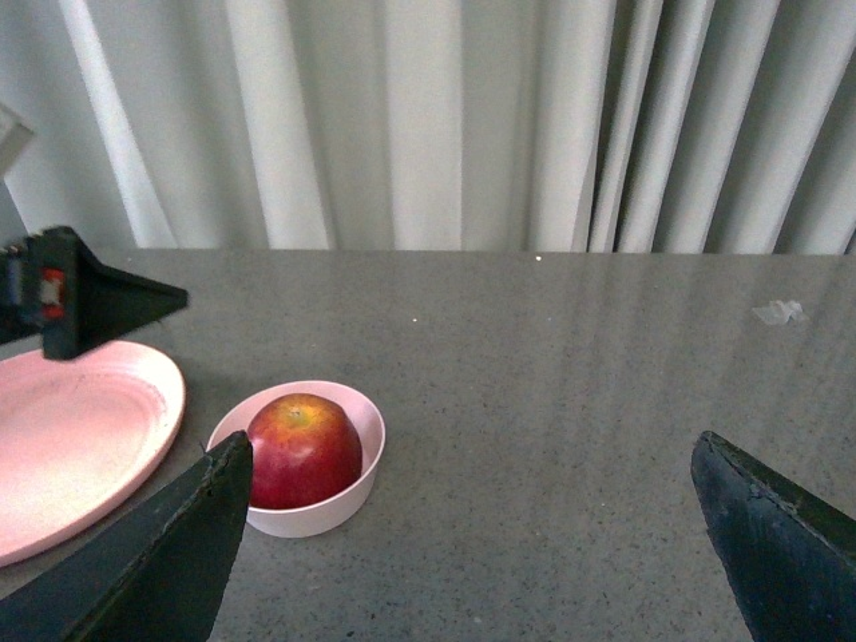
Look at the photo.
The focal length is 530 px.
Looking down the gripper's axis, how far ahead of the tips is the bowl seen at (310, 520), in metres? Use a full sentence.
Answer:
The bowl seen at (310, 520) lies ahead of the gripper tips, along the gripper axis, by 0.145 metres.
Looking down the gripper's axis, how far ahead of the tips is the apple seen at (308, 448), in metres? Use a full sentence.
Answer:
The apple seen at (308, 448) lies ahead of the gripper tips, along the gripper axis, by 0.167 metres.
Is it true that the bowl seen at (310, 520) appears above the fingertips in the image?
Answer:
No.
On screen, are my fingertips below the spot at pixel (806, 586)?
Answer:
No.
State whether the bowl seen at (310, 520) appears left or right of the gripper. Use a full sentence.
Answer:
To bring the tool in line with the bowl seen at (310, 520), nudge it left.
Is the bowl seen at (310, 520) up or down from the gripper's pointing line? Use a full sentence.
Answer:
To aim directly at the bowl seen at (310, 520), the end effector must shift, in its own frame, down.
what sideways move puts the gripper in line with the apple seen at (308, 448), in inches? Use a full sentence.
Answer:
The left/right gap between the gripper fingers and the apple seen at (308, 448) measures 3.2 inches left.
